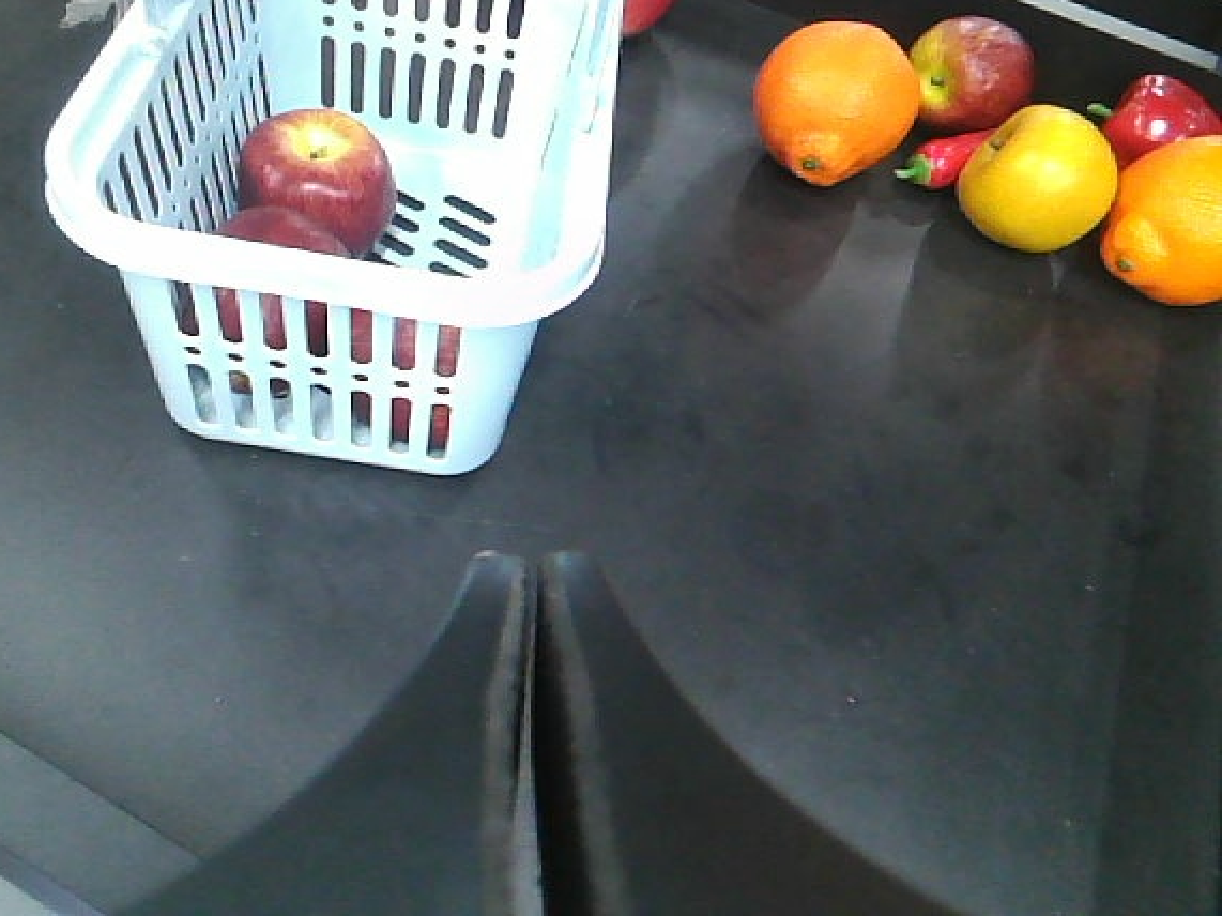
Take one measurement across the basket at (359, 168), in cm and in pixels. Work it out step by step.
Actual size ≈ 19.9 cm
Opposite edges: (46, 143), (609, 188)
Size in pixels = √((609 - 46)² + (188 - 143)²) = 565 px
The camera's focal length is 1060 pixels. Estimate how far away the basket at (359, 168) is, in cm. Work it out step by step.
Depth = focal length · actual size / size in pixels = 1060 · 19.9 / 565 = 37.3 cm
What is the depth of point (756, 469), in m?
0.51
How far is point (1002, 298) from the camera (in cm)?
61.6
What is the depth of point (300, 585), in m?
0.45
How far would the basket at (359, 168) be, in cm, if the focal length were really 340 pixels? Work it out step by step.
Depth = focal length · actual size / size in pixels = 340 · 19.9 / 565 = 12.0 cm
